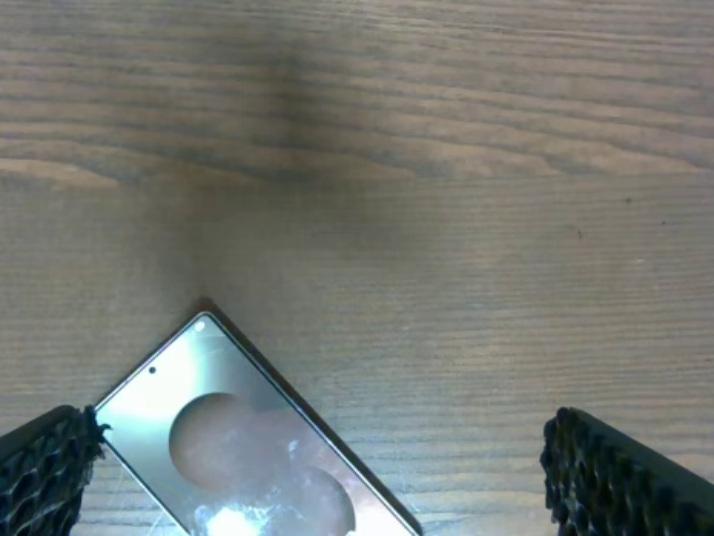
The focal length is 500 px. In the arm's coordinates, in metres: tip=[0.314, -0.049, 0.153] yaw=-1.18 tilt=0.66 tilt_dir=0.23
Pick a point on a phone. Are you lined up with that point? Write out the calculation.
Phone: at (220, 440)
Spot straight below the gripper: (281, 391)
Error right in the picture ≈ -0.029 m
Error up in the picture ≈ -0.023 m
Picture right, in the arm's axes = (cos(yaw), sin(yaw)) = (cos(-1.18), sin(-1.18)) = (0.381, -0.925)
Picture up, in the arm's axes = (-sin(yaw), cos(yaw)) = (0.925, 0.381)
Move = error right × picture right + error up × picture up = -0.029 × (0.381, -0.925) + (-0.023) × (0.925, 0.381) = (-0.032, 0.018) m
Goal = tip + move = (0.314, -0.049) + (-0.032, 0.018) = (0.282, -0.031) m
Distance to move = √((-0.032)² + 0.018²) = 0.037 m
Lined up (within 0.02 m)? 0.037 ≥ 0.02, so no
